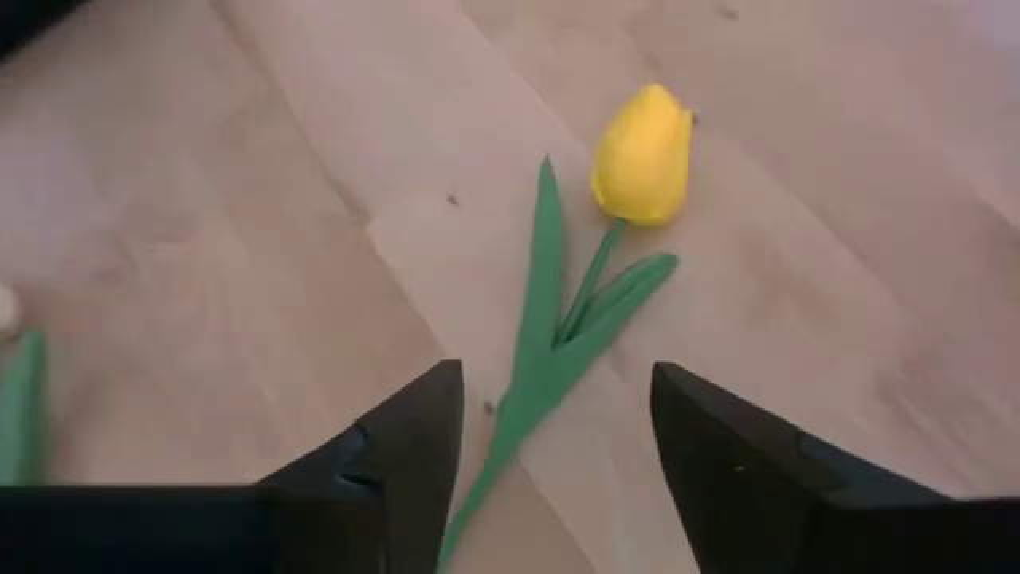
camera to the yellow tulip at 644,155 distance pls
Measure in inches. About 6.9 inches.
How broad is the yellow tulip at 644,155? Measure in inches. 1.3 inches wide.
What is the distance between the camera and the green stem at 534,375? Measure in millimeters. It's roughly 182 millimeters from the lens.
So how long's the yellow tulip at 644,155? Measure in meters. Maybe 0.048 meters.
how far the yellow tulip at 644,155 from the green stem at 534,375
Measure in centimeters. Somewhere around 8.5 centimeters.
